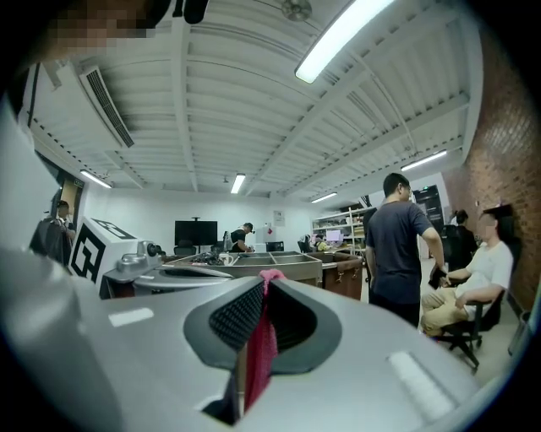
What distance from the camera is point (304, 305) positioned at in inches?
2.50
